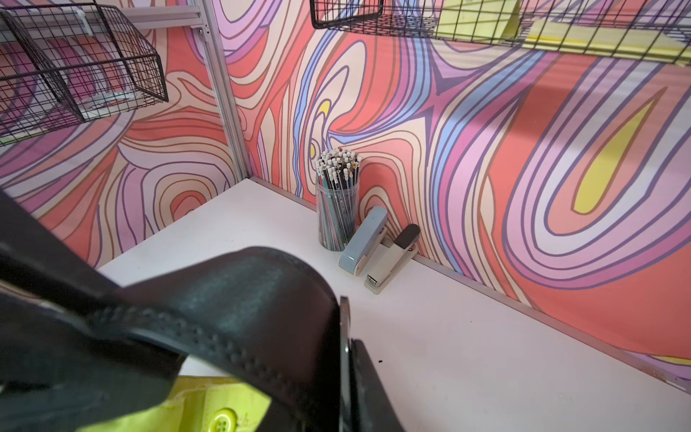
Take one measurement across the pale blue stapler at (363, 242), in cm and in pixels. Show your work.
Actual span ≈ 15.1 cm
Opposite edges: (346, 270), (385, 209)
Span in the image = √((385 - 346)² + (270 - 209)²) = 72 px
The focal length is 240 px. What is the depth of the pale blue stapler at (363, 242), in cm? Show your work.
Distance from the camera = focal length × actual span / span in the image = 240 × 15.1 / 72 = 50.3 cm
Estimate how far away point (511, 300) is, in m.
0.456
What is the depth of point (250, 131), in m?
0.681
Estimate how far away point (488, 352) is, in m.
0.382
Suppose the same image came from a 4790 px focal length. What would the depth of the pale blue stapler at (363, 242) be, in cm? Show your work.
Distance from the camera = focal length × actual span / span in the image = 4790 × 15.1 / 72 = 1004.6 cm
